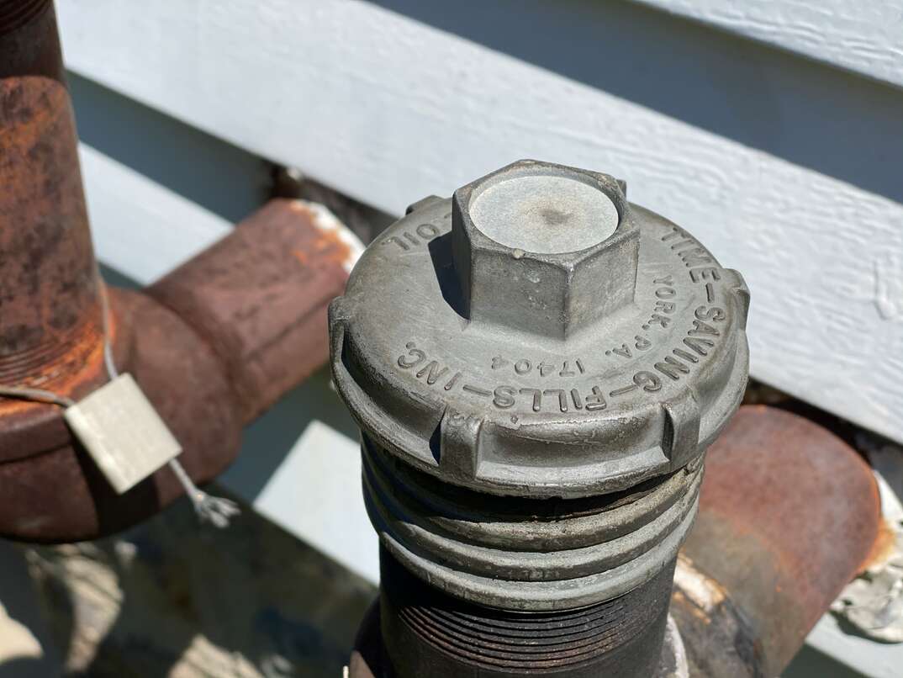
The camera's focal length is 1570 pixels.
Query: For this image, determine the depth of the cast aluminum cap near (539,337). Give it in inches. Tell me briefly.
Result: Depth: 11.9 inches.
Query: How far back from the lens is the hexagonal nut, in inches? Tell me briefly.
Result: It's about 11.8 inches away.
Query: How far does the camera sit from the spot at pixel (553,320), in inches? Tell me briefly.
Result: The depth is 11.8 inches.
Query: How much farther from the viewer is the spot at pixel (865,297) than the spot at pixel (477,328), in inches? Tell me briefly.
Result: The spot at pixel (865,297) sits 5.0 inches further back.
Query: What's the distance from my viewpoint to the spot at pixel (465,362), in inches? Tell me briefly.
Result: About 11.8 inches.
